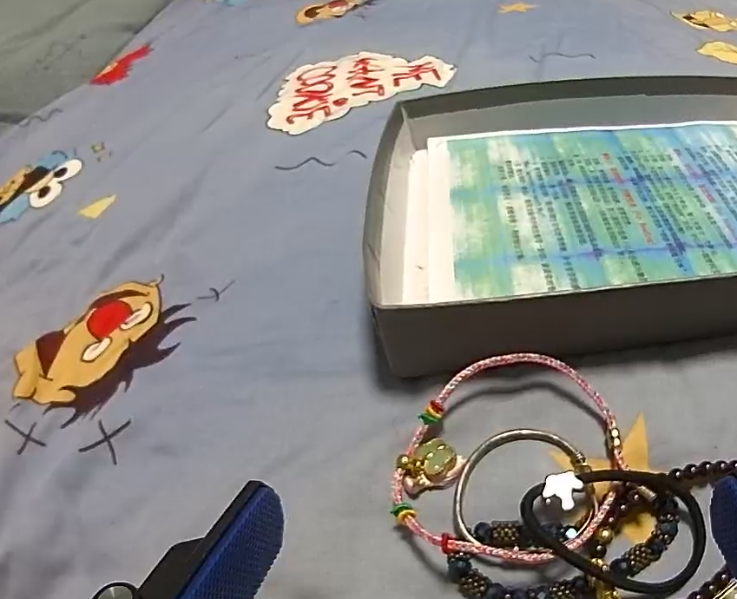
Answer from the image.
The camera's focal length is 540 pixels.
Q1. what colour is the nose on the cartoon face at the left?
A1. the nose is red.

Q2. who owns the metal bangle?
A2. i can't tell who owns the bangle from the photo.

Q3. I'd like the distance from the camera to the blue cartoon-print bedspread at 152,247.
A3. 31cm

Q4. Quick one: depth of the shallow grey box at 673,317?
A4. 17cm

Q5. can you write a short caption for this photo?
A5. a pile of bracelets lies beside an open box on a cartoon-print bedspread.

